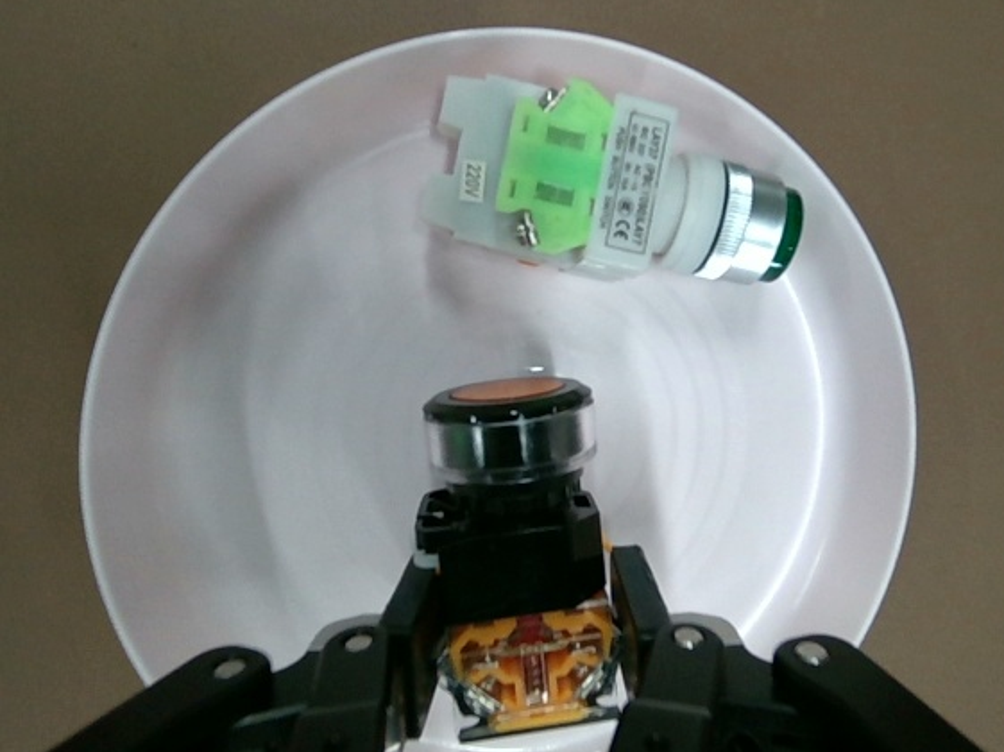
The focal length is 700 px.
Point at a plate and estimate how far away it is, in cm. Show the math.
Position in the image: (289, 317)
Edge pixels: (92, 365), (902, 329)
Size in pixels = sqrt((902 - 92)^2 + (365 - 329)^2) = 811 px
Physical size: about 17.9 cm
Distance from the camera = focal length * physical size / size in pixels = 700 * 17.9 / 811 = 15.5 cm
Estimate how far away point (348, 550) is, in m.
0.161
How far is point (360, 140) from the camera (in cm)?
15.5
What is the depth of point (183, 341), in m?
0.150
